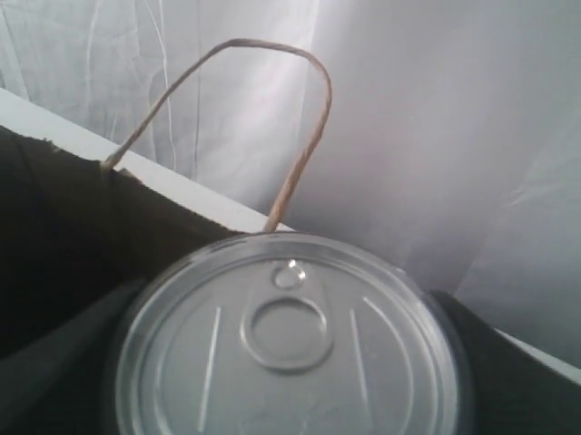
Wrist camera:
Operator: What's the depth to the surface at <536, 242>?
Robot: 0.48 m.
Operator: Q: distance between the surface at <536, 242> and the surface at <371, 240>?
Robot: 0.19 m.
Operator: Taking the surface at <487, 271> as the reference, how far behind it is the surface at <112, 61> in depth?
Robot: 0.13 m.
